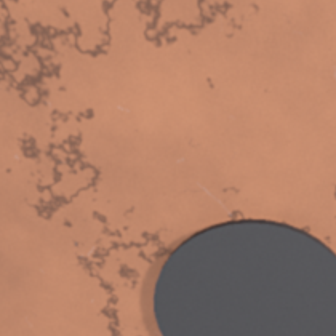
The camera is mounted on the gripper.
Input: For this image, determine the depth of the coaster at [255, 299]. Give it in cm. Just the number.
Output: 26.5
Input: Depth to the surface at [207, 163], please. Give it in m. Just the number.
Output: 0.247
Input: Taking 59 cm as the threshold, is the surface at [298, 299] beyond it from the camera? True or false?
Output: False
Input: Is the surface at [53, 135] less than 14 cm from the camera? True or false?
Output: False
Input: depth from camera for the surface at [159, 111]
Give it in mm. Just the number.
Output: 242
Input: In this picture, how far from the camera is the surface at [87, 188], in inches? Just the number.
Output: 10.4
